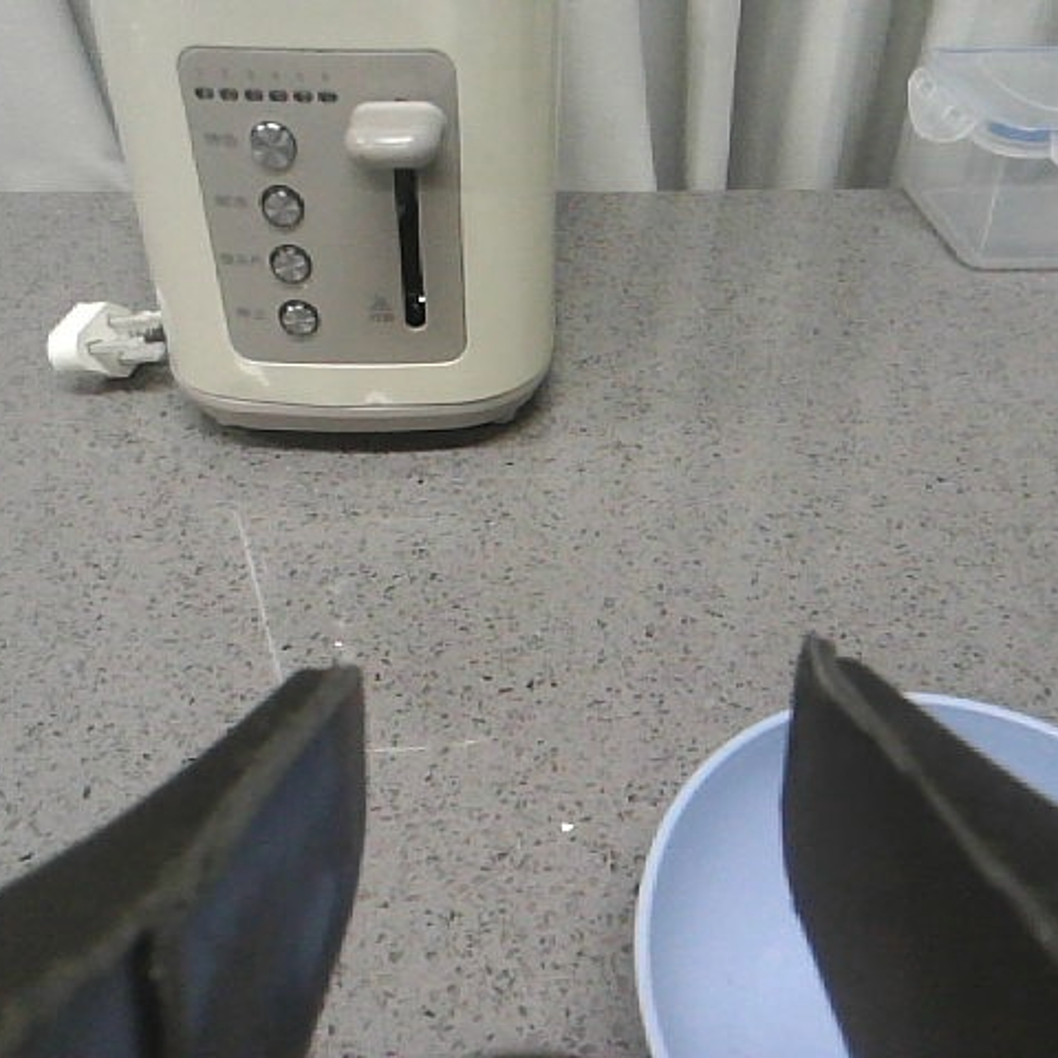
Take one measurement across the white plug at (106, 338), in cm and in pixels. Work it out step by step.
Actual size ≈ 3.0 cm
Edges: (103, 374), (111, 302)
Apparent size = √((111 - 103)² + (374 - 302)²) = 72 px
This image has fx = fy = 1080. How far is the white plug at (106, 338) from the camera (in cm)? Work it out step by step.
Distance = focal length × actual size / apparent size = 1080 × 3.0 / 72 = 45.0 cm
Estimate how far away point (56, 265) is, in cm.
54.1
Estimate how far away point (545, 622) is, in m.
0.355
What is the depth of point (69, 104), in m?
0.582
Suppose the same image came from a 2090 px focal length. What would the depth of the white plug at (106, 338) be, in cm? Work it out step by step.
Distance = focal length × actual size / apparent size = 2090 × 3.0 / 72 = 87.1 cm
